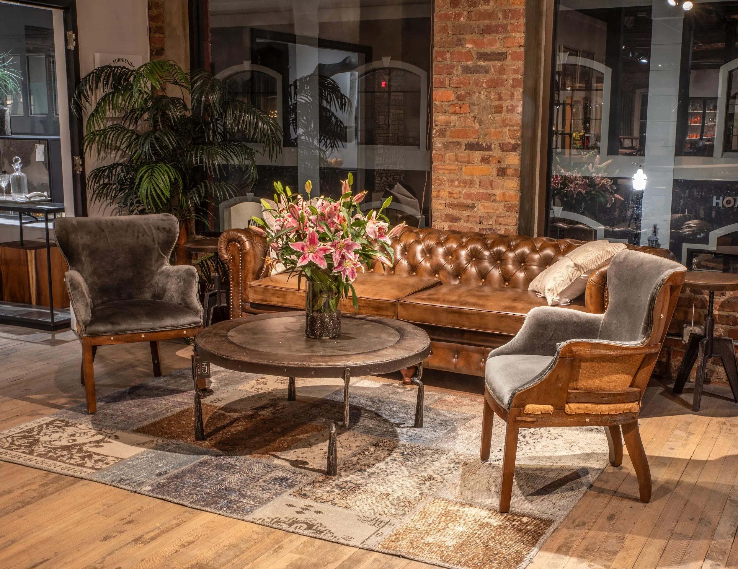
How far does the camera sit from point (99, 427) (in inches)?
155

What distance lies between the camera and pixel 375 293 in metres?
4.77

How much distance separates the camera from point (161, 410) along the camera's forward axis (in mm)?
4172

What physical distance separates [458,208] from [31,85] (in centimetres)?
420

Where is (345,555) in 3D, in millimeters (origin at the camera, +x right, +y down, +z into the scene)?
(-84, 964, 2721)

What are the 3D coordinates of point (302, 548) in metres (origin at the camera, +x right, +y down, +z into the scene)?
(-0.24, 0.95, 2.76)

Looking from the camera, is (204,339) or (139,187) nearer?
(204,339)

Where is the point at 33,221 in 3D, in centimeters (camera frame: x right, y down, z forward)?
(-303, -57, 689)

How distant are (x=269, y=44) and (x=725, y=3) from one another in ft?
11.1

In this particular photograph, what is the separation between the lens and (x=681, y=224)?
5.00 m

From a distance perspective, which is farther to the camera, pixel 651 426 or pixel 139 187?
pixel 139 187

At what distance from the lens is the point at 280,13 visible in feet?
20.2

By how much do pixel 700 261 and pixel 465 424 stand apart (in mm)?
2091

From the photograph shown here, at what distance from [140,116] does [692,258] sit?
13.5 feet

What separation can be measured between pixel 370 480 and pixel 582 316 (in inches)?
48.0

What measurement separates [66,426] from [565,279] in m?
2.83

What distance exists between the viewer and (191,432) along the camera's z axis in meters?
3.85

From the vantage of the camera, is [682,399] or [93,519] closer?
[93,519]

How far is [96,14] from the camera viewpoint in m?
5.96

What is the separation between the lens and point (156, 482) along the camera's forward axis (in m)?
3.28

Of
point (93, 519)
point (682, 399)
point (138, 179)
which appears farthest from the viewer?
point (138, 179)

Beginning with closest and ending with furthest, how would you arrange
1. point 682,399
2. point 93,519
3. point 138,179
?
point 93,519
point 682,399
point 138,179

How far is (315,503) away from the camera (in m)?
3.10
